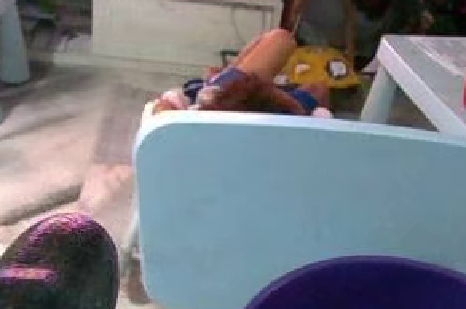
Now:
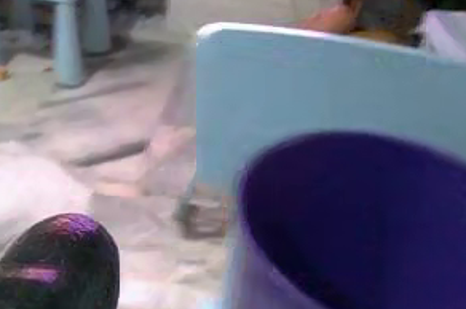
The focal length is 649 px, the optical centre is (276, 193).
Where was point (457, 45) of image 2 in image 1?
[419, 78]
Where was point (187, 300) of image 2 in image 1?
out of view
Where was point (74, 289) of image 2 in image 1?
on the gripper
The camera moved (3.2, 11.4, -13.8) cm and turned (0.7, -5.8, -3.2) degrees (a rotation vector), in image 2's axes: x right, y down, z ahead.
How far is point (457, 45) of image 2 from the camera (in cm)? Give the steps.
Match in image 1: (419, 78)
Lens distortion: small
Without the rotation = (419, 78) rotated by (-0.7, 5.8, 3.2) degrees = (496, 93)
Shift in y = 93 - 45 = 48 px
Pixels from centre = 93 - 193 = -100 px
Depth = (focal length * move down - pixels from centre * move ahead) / shift = (649 * 11.4 - (-100) * (-13.8)) / 48 = (7398.6 - 1380) / 48 = 6018.6 / 48 = 125.4 cm
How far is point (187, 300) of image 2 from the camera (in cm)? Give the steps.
Match in image 1: out of view, so can't triangulate
Depth by eye: about 119.5 cm
